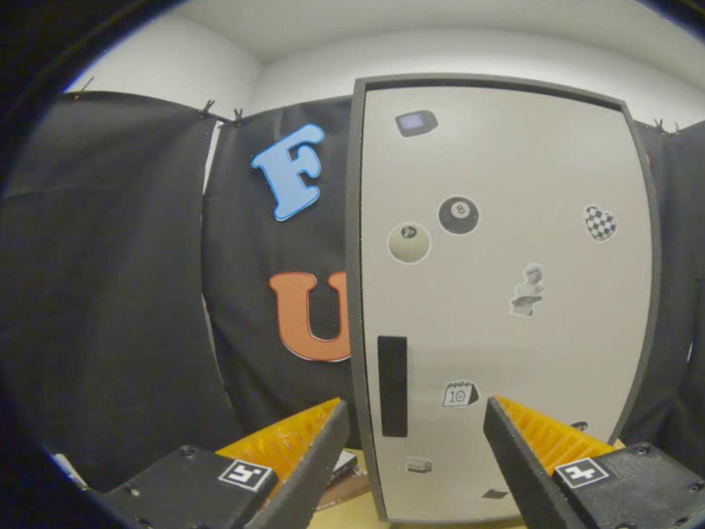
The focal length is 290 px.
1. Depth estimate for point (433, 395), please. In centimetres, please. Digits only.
28.5
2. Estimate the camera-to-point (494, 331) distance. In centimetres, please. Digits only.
26.7
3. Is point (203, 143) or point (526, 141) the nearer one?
point (526, 141)
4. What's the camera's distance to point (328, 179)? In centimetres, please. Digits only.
92.9
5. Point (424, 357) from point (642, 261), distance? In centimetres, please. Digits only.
29.5
